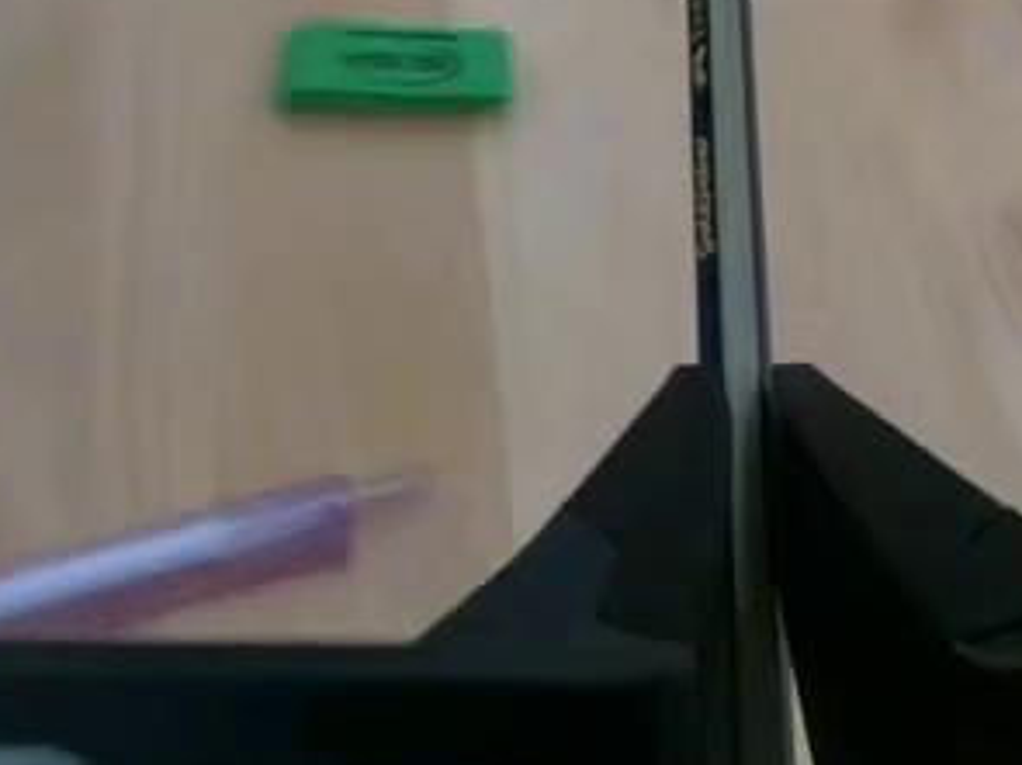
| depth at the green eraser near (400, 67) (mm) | 232 |
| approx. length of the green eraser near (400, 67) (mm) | 47 |
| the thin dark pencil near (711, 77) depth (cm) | 12.4 |
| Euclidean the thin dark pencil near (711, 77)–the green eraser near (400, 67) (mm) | 123 |
